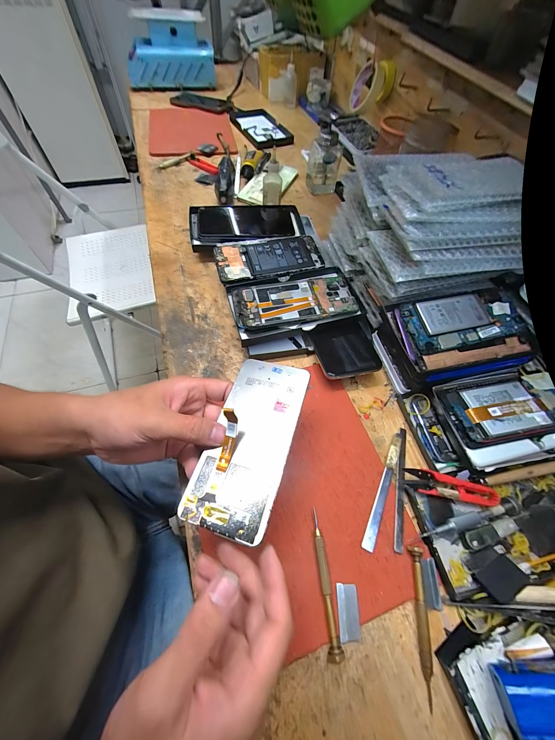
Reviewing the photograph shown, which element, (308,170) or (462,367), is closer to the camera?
(462,367)

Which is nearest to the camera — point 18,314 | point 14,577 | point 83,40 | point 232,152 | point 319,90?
point 14,577

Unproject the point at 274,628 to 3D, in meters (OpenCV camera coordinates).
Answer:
(-0.002, 0.166, 0.177)

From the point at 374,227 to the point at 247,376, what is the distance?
0.840ft

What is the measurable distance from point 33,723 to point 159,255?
0.530 metres

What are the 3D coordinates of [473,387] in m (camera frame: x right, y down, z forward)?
(0.234, 0.021, 0.329)

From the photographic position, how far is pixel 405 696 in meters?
0.222

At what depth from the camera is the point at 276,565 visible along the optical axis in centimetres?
20.2

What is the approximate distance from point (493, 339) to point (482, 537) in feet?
0.702

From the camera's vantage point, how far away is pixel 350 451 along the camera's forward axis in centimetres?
31.3

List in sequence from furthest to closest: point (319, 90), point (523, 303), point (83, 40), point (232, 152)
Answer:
point (83, 40), point (319, 90), point (232, 152), point (523, 303)

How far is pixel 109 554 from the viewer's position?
32.5 cm

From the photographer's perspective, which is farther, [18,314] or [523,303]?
[18,314]

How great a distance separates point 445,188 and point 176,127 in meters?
0.757

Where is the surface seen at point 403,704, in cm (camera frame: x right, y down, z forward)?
(10.0, 26.6, 21.9)

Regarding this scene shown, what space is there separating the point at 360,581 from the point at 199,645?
0.160 m

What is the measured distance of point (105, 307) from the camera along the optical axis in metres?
0.699

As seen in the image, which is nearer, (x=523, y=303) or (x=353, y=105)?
(x=523, y=303)

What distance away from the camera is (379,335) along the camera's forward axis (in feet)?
1.239

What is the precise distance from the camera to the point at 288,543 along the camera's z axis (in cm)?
26.2

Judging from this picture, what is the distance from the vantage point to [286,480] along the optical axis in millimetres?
293

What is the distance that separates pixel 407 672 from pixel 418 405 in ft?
0.805

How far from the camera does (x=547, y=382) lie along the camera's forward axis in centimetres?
33.0
